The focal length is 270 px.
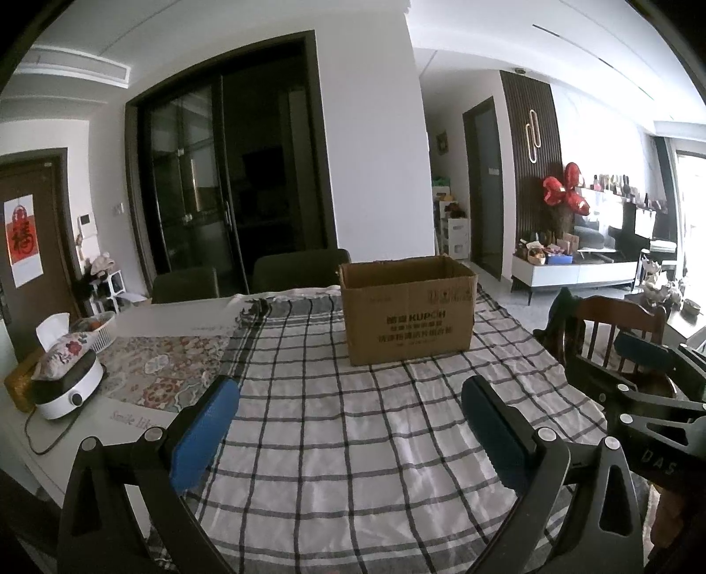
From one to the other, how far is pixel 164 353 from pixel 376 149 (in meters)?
1.426

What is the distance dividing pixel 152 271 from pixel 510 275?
3319mm

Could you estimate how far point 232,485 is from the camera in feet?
0.836

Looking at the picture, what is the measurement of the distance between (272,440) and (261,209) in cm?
164.5

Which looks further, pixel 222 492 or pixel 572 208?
pixel 572 208

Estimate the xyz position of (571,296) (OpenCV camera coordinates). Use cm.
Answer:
(51.7, -0.8, 47.7)

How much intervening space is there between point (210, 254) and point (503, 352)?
188.0cm

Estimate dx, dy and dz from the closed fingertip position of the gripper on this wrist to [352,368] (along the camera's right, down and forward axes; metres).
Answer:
(0.005, 0.086, 0.343)

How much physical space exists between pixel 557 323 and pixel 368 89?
59.90 inches

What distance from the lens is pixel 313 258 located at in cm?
94.4

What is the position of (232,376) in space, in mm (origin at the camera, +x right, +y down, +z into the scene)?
(-224, 146, 472)

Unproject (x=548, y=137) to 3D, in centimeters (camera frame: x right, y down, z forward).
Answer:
(198.0, -162.0, 178.6)

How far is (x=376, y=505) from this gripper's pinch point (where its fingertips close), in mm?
211

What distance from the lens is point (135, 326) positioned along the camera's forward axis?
29.13 inches

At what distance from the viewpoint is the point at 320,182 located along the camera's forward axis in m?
1.461

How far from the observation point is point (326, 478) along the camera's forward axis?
269 mm

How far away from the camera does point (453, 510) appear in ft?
0.673

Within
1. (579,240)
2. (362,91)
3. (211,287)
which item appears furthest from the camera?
(579,240)

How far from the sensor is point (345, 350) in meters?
0.530

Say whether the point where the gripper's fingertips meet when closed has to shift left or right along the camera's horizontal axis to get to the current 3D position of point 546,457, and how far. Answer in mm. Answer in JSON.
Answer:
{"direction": "right", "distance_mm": 56}

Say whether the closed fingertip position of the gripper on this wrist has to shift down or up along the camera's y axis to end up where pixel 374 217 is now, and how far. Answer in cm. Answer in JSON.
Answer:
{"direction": "up", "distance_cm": 51.4}

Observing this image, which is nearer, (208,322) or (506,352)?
(506,352)

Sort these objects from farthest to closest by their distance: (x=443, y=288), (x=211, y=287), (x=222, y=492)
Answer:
1. (x=211, y=287)
2. (x=443, y=288)
3. (x=222, y=492)

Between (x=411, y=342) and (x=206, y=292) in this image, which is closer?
(x=411, y=342)

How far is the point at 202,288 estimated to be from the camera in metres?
0.937

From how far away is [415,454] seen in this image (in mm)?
288

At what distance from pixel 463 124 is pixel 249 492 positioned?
3996mm
